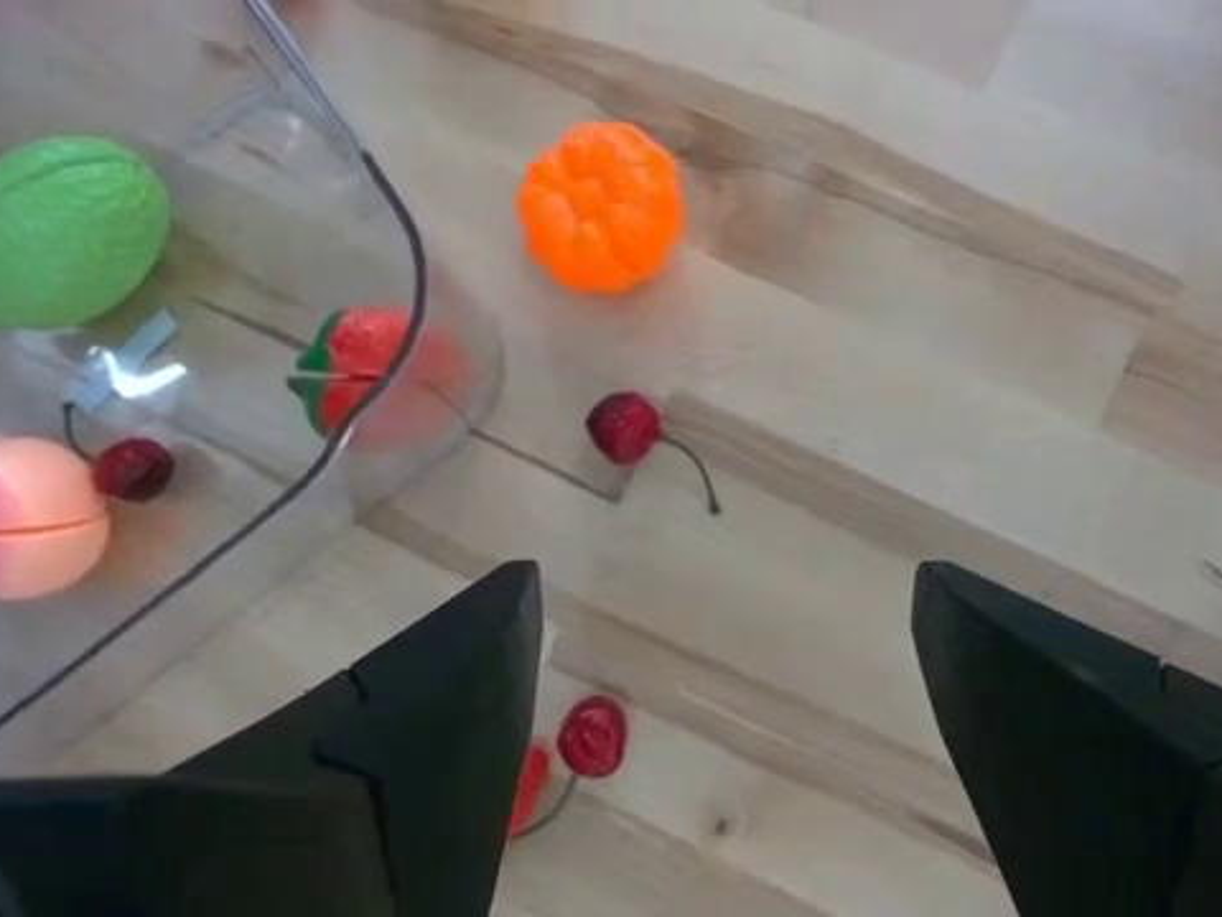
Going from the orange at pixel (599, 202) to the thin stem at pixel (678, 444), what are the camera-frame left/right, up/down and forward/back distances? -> Right 2.3 centimetres; down 7.1 centimetres; forward 3.0 centimetres
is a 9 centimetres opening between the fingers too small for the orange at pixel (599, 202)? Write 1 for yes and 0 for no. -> 0
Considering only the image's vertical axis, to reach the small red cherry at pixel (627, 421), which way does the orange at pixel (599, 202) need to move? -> Down
